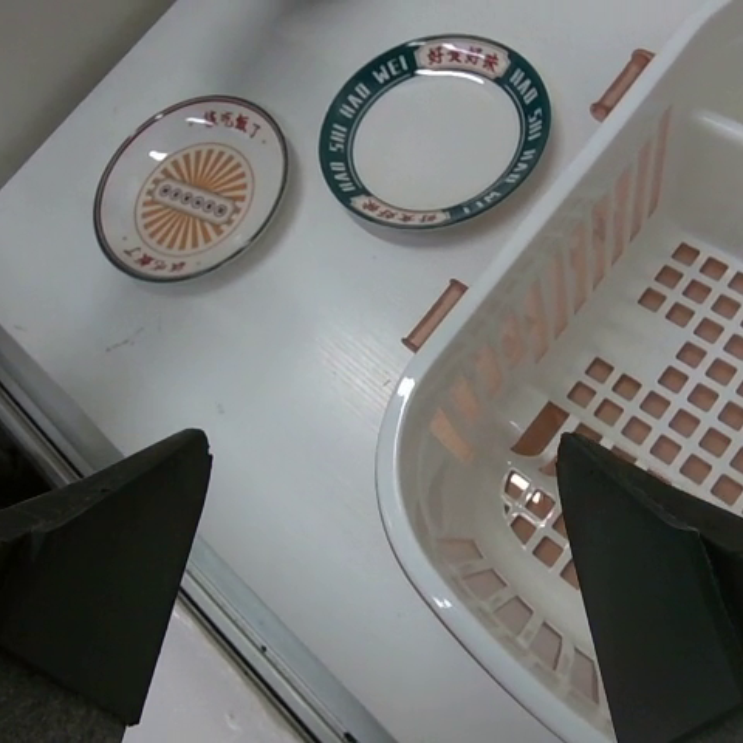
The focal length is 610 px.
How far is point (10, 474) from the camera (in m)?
0.500
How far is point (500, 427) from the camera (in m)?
0.397
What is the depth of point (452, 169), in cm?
51.3
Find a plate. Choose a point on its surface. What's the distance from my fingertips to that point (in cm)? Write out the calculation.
Where the fingertips would meet: at (379, 445), depth ≈ 14.9 cm
Plate: at (189, 194), depth ≈ 57.4 cm
Ahead = object depth - fingertip depth = 57.4 - 14.9 = 42.5 cm
Right of the fingertips ≈ -19.7 cm
Down from the fingertips ≈ -18.3 cm
Total distance = sqrt(ahead^2 + right^2 + down^2) = sqrt(42.5^2 + (-19.7)^2 + (-18.3)^2) = 50.3 cm
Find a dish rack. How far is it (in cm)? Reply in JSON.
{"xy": [680, 310], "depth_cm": 43.1}
